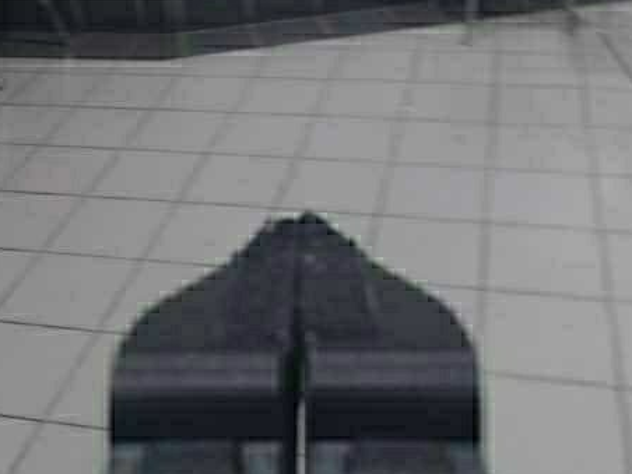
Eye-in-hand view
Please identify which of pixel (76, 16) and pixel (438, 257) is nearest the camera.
pixel (438, 257)
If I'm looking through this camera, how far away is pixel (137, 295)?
around 204 centimeters
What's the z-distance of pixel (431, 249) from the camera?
around 209 centimeters
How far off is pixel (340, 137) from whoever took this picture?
around 257 centimeters
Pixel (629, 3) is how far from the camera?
around 324 centimeters
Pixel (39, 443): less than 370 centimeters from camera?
yes
